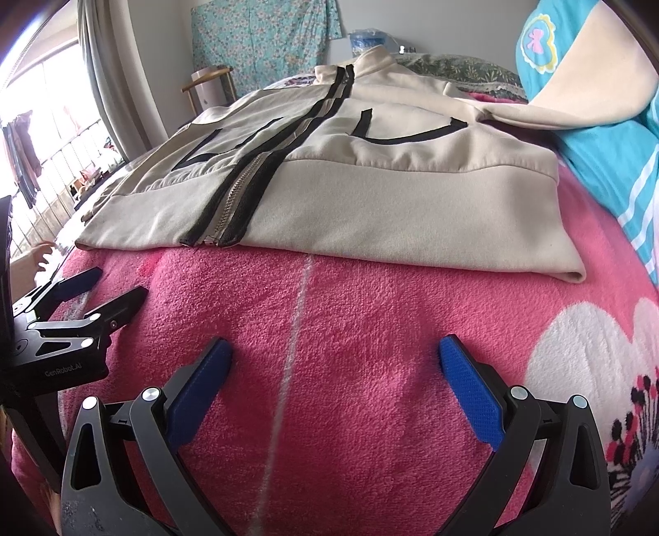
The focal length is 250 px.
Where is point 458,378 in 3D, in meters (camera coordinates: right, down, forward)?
(0.044, 0.039, 0.076)

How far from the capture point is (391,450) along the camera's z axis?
0.07 metres

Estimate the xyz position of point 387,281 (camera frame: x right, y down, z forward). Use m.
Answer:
(0.023, 0.005, 0.109)

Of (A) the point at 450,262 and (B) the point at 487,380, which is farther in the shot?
(A) the point at 450,262

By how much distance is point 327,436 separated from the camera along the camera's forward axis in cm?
7.4

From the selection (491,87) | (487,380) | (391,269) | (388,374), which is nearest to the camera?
(487,380)

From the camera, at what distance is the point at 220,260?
4.69 inches

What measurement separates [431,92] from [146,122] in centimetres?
207.8

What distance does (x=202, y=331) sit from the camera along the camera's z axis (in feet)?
0.32

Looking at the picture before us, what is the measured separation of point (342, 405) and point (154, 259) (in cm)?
13.8

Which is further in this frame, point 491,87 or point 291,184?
point 491,87

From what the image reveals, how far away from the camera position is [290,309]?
103 millimetres

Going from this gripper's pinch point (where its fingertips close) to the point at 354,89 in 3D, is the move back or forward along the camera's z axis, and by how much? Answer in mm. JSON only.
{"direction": "forward", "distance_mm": 201}

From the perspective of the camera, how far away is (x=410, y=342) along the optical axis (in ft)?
0.31

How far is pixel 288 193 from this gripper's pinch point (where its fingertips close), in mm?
84

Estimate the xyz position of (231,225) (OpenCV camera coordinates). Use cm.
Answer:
(-5.5, -2.3, 12.5)

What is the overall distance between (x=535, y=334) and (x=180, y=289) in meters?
0.17

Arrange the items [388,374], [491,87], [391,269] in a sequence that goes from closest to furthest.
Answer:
1. [388,374]
2. [391,269]
3. [491,87]

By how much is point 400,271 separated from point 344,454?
0.08 m

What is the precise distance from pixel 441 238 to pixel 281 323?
83 mm

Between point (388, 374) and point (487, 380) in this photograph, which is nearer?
point (487, 380)

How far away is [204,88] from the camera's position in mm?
1399

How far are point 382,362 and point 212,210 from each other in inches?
4.83

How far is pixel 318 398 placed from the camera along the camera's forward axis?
82mm

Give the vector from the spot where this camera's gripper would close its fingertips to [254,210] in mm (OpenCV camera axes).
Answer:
(-45, -69, 1)

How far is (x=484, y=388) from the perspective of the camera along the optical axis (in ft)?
0.20

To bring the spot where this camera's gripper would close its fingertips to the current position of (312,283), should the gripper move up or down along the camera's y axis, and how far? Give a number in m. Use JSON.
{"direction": "up", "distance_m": 0.030}
